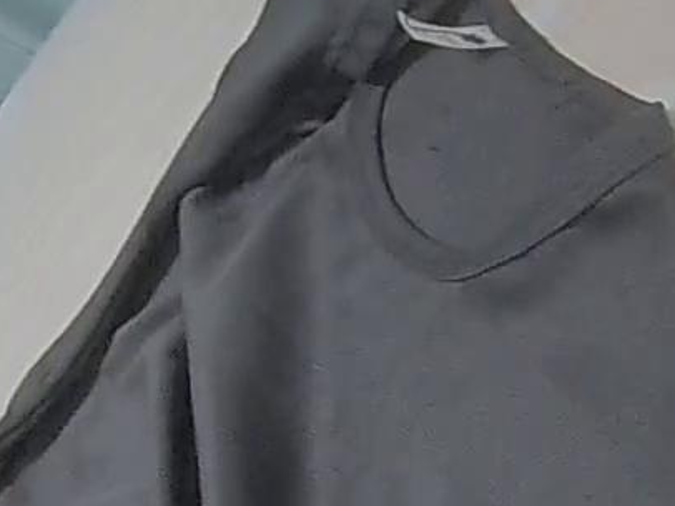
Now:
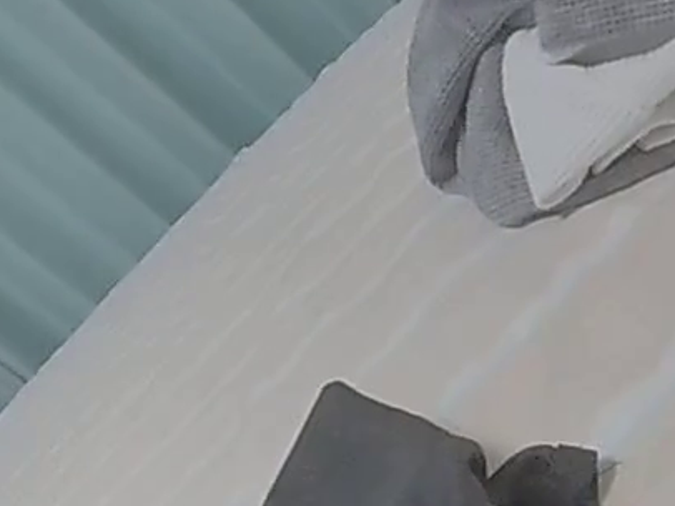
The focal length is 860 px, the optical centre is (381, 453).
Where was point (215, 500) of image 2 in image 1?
[229, 44]
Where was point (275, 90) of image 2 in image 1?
out of view
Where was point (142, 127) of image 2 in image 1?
out of view
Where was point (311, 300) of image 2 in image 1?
out of view
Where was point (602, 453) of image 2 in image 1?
out of view
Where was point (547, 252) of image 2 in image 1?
out of view
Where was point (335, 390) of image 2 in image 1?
out of view
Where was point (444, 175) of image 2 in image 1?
out of view
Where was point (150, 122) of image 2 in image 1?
out of view
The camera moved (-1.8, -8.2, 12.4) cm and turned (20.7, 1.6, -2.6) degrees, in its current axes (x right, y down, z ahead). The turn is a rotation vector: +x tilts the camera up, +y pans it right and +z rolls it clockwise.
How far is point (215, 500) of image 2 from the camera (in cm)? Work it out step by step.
Match in image 1: (229, 44)
Lens distortion: too large to triangulate
Depth by eye ~ 39.3 cm
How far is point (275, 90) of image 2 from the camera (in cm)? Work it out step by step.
Match in image 1: out of view, so can't triangulate
Depth by eye ~ 143.3 cm
